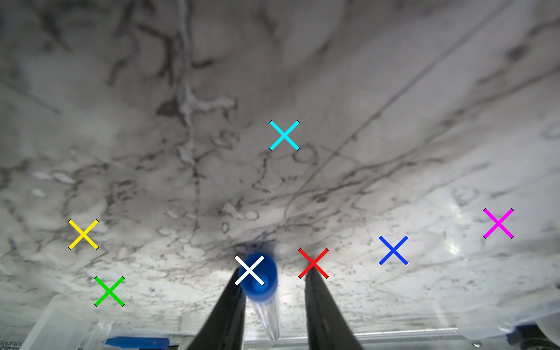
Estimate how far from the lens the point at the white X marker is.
0.079 m.
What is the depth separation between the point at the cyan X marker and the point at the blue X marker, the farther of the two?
0.039 m.
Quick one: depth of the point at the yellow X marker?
0.074 m.
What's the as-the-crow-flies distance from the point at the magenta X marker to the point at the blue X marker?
0.033 m.
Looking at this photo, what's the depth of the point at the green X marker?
0.125 m.
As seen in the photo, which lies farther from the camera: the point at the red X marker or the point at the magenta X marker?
The point at the red X marker.
